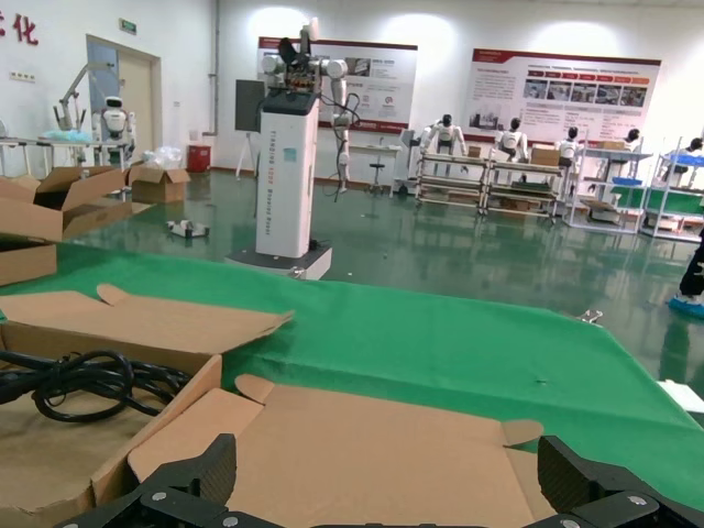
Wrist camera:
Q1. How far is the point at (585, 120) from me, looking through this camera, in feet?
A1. about 20.7 feet

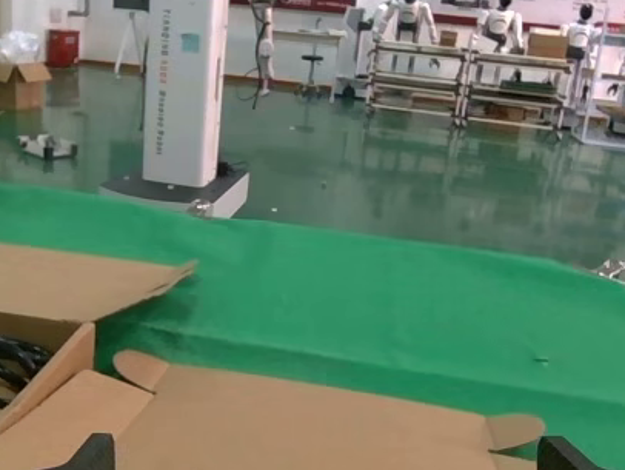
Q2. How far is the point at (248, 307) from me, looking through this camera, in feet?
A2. about 1.9 feet

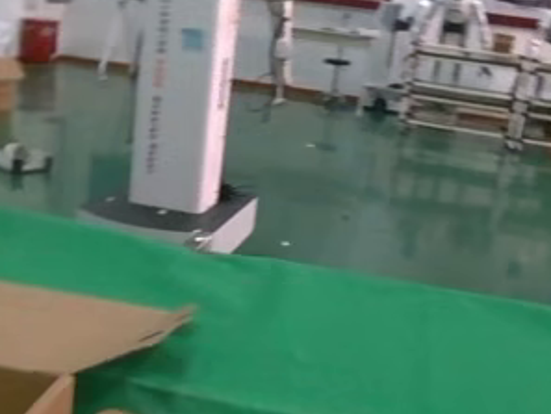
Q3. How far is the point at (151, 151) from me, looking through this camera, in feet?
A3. about 8.6 feet

